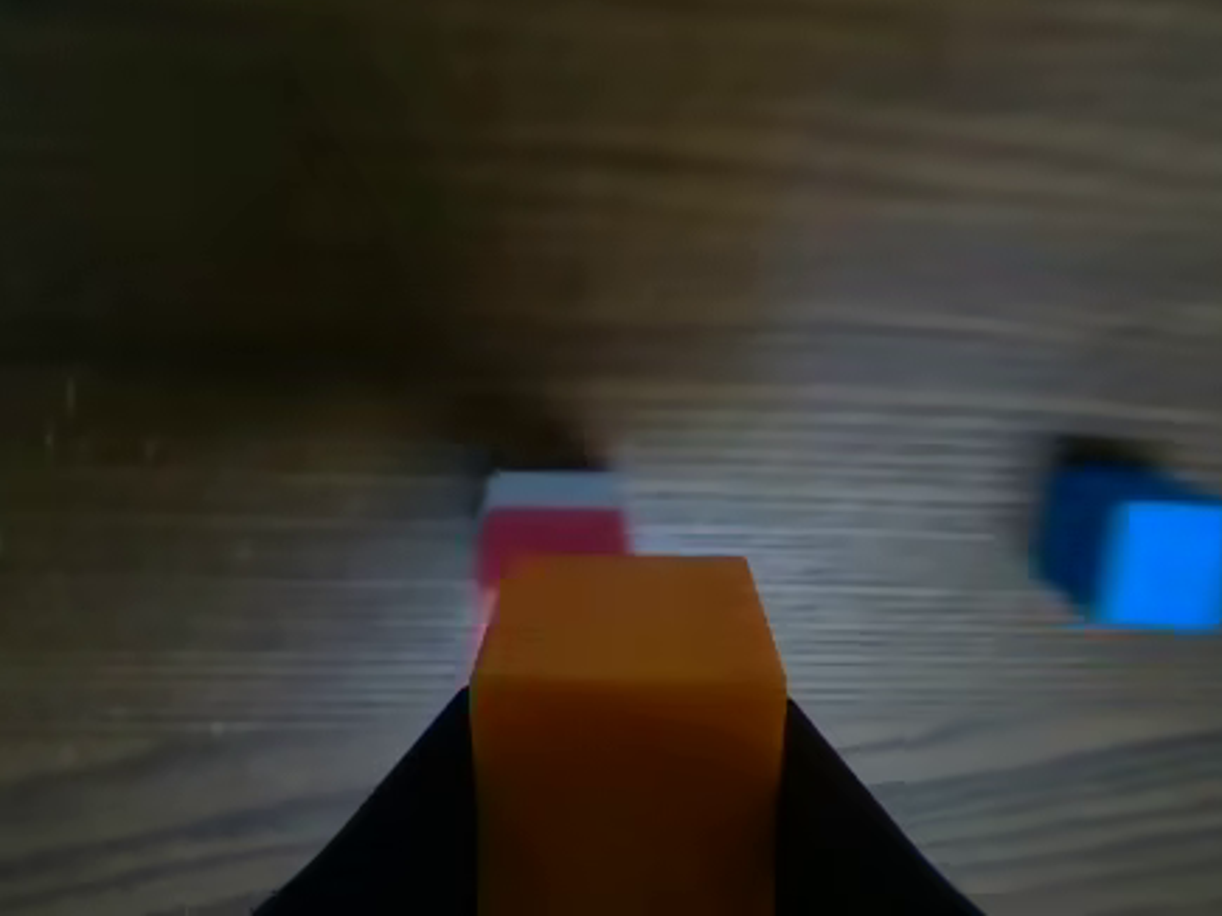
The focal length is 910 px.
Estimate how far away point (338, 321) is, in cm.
18.4
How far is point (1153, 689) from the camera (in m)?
0.21
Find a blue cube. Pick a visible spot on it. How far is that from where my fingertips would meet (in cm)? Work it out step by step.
Where the fingertips would meet: pixel (619, 748), depth ~ 9.7 cm
Blue cube: pixel (1144, 540), depth ~ 17.7 cm
Forward = object depth - fingertip depth = 17.7 - 9.7 = 8.0 cm
Right of the fingertips ~ 10.3 cm
Down from the fingertips ~ -1.1 cm
Distance = sqrt(forward**2 + right**2 + down**2) = sqrt(8.0**2 + 10.3**2 + (-1.1)**2) = 13.1 cm
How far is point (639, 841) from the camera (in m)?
0.08
